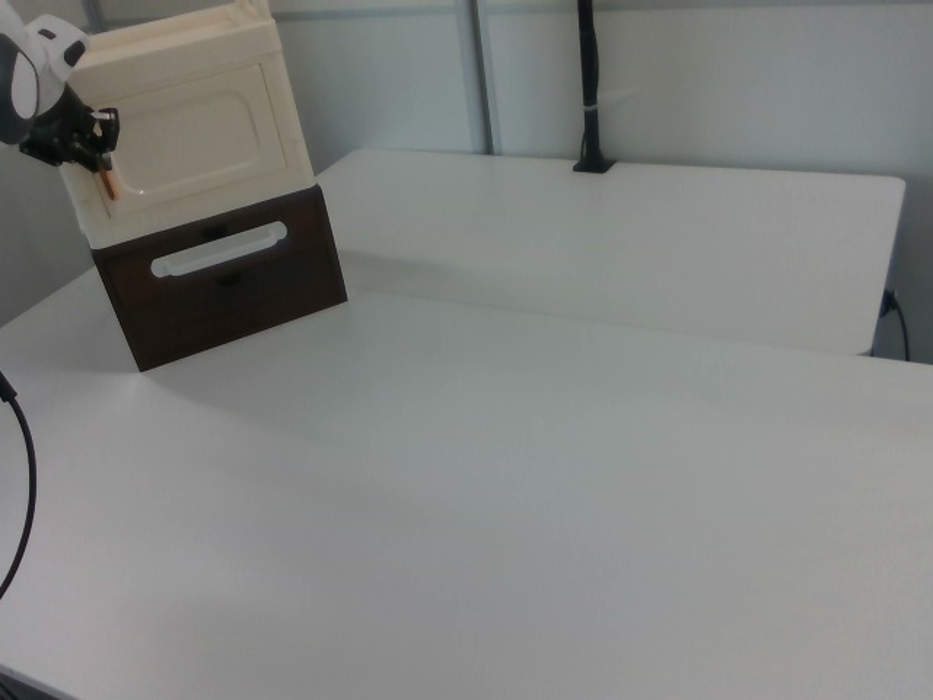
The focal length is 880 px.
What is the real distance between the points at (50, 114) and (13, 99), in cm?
14.9
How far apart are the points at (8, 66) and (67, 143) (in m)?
0.24
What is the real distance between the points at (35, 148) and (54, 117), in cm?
10.0
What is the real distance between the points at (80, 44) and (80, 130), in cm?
12.0
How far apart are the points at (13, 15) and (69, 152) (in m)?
0.23
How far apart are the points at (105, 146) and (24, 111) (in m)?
0.24
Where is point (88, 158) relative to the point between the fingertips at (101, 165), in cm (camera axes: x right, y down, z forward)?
-1.0, -0.6, -2.0
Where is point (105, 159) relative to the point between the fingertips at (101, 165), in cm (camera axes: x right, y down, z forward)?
1.5, -0.4, -2.1
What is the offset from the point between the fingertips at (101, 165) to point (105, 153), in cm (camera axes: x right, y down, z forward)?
2.0, -0.9, -3.3
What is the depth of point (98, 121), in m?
1.13
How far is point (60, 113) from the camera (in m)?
1.06
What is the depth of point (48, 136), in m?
1.09
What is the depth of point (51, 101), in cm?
103.6
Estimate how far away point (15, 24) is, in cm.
95.1
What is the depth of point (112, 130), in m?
1.15
